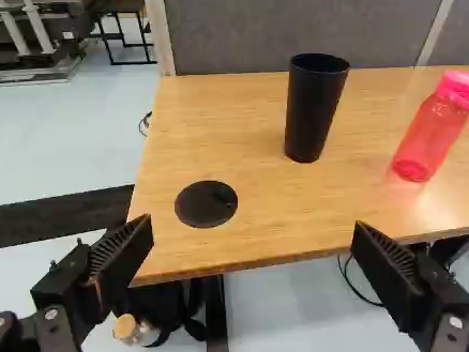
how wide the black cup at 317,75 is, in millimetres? Just about 72 millimetres.
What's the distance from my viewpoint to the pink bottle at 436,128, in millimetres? The camera is 367 millimetres from the pink bottle at 436,128.
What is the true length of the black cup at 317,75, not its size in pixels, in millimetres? It measures roughly 178 millimetres.
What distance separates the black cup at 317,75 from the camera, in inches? I'd estimate 13.6 inches.
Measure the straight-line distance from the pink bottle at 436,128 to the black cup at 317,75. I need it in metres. About 0.192 metres.
